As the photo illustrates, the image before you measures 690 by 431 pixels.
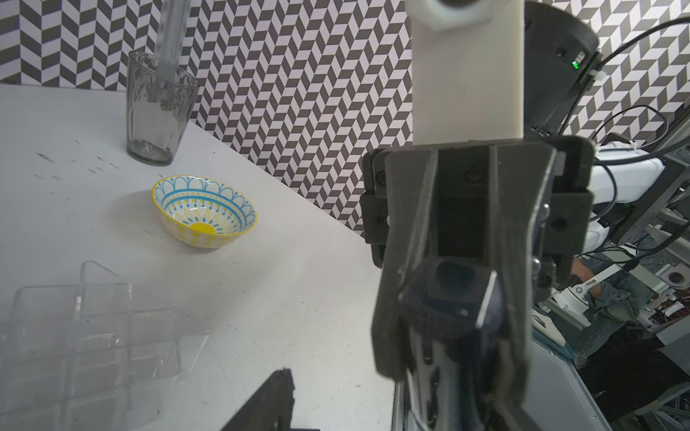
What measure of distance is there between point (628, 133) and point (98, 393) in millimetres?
896

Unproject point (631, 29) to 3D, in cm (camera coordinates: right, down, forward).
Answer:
(53.5, -32.9, 45.7)

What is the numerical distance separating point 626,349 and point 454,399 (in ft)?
6.11

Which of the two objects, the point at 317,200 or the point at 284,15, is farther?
the point at 317,200

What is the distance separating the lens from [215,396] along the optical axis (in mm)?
259

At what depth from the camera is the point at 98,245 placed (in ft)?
1.07

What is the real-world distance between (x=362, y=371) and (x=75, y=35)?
2.311 ft

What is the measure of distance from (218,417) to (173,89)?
41.5 centimetres

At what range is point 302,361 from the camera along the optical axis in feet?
1.07

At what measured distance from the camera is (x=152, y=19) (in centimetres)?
60.6

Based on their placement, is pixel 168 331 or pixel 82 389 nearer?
pixel 82 389

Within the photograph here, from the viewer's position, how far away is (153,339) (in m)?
0.28

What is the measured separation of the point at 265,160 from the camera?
2.333 ft

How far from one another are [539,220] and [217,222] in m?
0.43

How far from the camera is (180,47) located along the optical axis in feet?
2.18

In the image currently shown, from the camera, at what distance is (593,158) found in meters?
0.10

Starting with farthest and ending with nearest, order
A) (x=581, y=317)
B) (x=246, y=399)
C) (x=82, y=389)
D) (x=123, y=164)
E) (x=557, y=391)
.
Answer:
(x=581, y=317), (x=557, y=391), (x=123, y=164), (x=246, y=399), (x=82, y=389)

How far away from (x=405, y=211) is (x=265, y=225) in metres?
0.44

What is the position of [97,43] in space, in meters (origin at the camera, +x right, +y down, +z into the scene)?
(-0.450, -0.293, 0.547)

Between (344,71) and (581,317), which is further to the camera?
(581,317)

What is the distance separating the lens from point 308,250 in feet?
1.67

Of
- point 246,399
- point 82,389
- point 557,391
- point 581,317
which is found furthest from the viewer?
point 581,317

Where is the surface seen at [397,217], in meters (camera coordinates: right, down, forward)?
(0.018, 0.001, 0.088)
